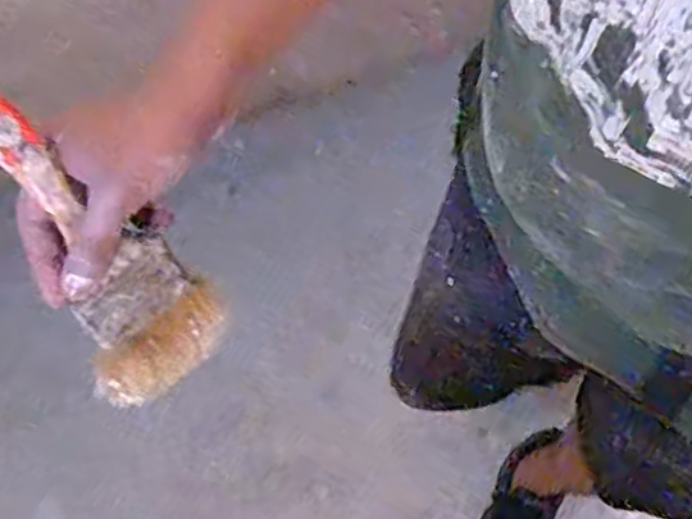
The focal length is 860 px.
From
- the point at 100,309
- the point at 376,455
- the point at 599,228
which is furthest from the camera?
the point at 376,455

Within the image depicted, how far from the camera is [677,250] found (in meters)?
0.346

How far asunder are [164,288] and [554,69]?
0.258 meters

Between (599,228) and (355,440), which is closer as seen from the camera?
(599,228)

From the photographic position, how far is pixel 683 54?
269 mm

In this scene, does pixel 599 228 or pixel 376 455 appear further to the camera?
pixel 376 455

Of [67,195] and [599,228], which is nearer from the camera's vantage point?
[599,228]

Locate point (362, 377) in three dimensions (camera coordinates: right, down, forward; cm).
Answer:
(2.7, 19.5, 141.7)

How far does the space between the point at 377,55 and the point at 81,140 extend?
102.5 cm

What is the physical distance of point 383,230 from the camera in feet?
4.793

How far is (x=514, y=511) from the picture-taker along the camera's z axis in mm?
1240

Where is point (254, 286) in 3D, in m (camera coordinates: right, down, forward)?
(-0.151, 0.045, 1.426)

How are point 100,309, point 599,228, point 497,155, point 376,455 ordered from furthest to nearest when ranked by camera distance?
1. point 376,455
2. point 100,309
3. point 497,155
4. point 599,228

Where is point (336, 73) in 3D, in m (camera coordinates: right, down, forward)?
(-0.015, -0.306, 1.412)

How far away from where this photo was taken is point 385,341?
1433 millimetres

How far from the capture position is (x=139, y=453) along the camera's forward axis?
1.426m

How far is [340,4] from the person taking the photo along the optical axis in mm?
1375

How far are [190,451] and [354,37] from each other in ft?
2.370

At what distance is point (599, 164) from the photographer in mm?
335

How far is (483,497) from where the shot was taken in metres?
1.319

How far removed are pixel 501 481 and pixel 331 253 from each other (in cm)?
46.7

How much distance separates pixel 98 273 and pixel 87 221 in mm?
38

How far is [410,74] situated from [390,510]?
712 mm
